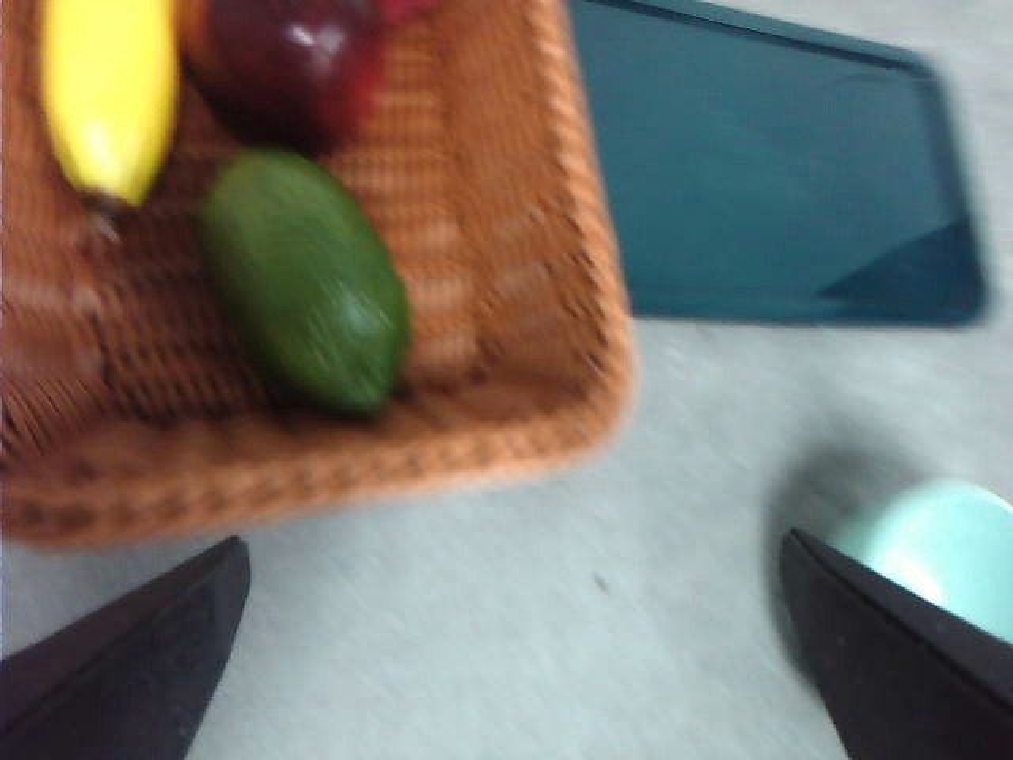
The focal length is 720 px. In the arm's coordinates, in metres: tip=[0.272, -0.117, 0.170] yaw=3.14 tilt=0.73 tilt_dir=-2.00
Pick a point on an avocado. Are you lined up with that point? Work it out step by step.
Avocado: at (301, 268)
Going straight down, the gripper lands at: (375, 577)
Gap right in the image: about -0.037 m
Gap up in the image: about 0.087 m
Image right, in the arm's axes = (cos(yaw), sin(yaw)) = (cos(3.14), sin(3.14)) = (-1.000, 0.002)
Image up, in the arm's axes = (-sin(yaw), cos(yaw)) = (-0.002, -1.000)
Move = gap right * image right + gap up * image up = -0.037 * (-1.000, 0.002) + 0.087 * (-0.002, -1.000) = (0.037, -0.087) m
Target = tip + move = (0.272, -0.117) + (0.037, -0.087) = (0.309, -0.204) m
Distance to move = sqrt(0.037^2 + (-0.087)^2) = 0.095 m
Lined up (within 0.02 m)? 0.095 >= 0.02, so no
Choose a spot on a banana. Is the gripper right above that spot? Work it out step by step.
Banana: at (111, 59)
Going straight down, the gripper lands at: (375, 577)
Gap right in the image: about -0.096 m
Gap up in the image: about 0.149 m
Image right, in the arm's axes = (cos(yaw), sin(yaw)) = (cos(3.14), sin(3.14)) = (-1.000, 0.002)
Image up, in the arm's axes = (-sin(yaw), cos(yaw)) = (-0.002, -1.000)
Move = gap right * image right + gap up * image up = -0.096 * (-1.000, 0.002) + 0.149 * (-0.002, -1.000) = (0.096, -0.149) m
Target = tip + move = (0.272, -0.117) + (0.096, -0.149) = (0.368, -0.266) m
Distance to move = sqrt(0.096^2 + (-0.149)^2) = 0.177 m
Lined up (within 0.02 m)? 0.177 >= 0.02, so no
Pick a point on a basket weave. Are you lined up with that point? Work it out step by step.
Basket weave: at (143, 426)
Going straight down, the gripper lands at: (375, 577)
Gap right in the image: about -0.079 m
Gap up in the image: about 0.047 m
Image right, in the arm's axes = (cos(yaw), sin(yaw)) = (cos(3.14), sin(3.14)) = (-1.000, 0.002)
Image up, in the arm's axes = (-sin(yaw), cos(yaw)) = (-0.002, -1.000)
Move = gap right * image right + gap up * image up = -0.079 * (-1.000, 0.002) + 0.047 * (-0.002, -1.000) = (0.079, -0.047) m
Target = tip + move = (0.272, -0.117) + (0.079, -0.047) = (0.351, -0.164) m
Distance to move = sqrt(0.079^2 + (-0.047)^2) = 0.092 m
Lined up (within 0.02 m)? 0.092 >= 0.02, so no
